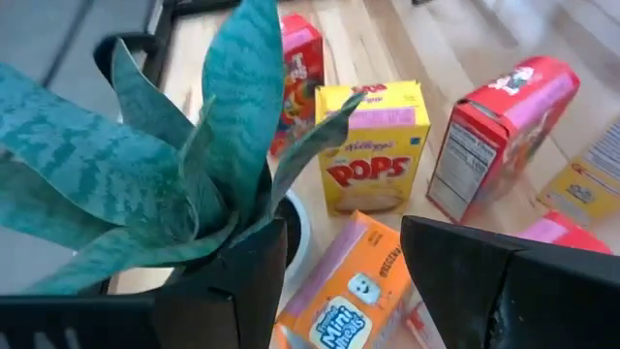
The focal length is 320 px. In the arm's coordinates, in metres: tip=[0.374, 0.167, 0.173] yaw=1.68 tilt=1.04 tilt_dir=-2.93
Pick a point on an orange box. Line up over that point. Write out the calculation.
Orange box: at (350, 290)
Where the gripper would land: (354, 288)
Gap right in the image ≈ -0.002 m
Gap up in the image ≈ -0.001 m
Image right, in the arm's axes = (cos(yaw), sin(yaw)) = (cos(1.68), sin(1.68)) = (-0.109, 0.994)
Image up, in the arm's axes = (-sin(yaw), cos(yaw)) = (-0.994, -0.109)
Move = gap right × image right + gap up × image up = -0.002 × (-0.109, 0.994) + (-0.001) × (-0.994, -0.109) = (0.001, -0.002) m
Goal = tip + move = (0.374, 0.167) + (0.001, -0.002) = (0.375, 0.165) m
Distance to move = √(0.001² + (-0.002)²) = 0.002 m
Lined up before moving (within 0.02 m)? 0.002 < 0.02, so yes
